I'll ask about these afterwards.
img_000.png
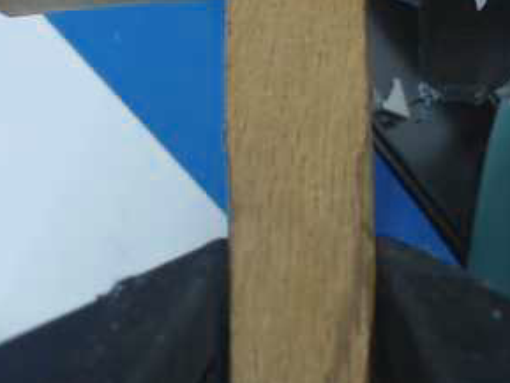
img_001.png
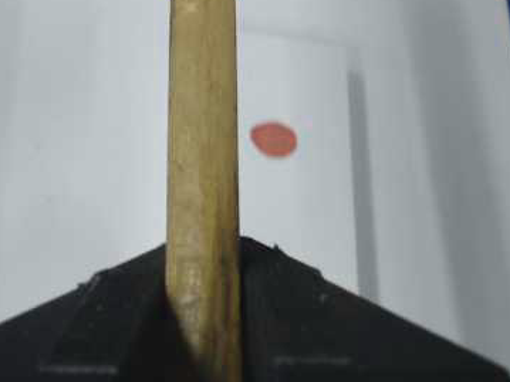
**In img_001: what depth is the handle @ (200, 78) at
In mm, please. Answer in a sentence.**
That's 134 millimeters.

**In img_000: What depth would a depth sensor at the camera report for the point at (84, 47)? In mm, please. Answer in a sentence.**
It's about 470 millimeters away.

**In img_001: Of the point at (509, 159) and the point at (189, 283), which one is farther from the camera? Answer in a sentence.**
The point at (509, 159) is the more distant one.

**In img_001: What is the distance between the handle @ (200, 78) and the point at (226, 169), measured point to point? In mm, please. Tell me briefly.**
Approximately 14 millimeters.

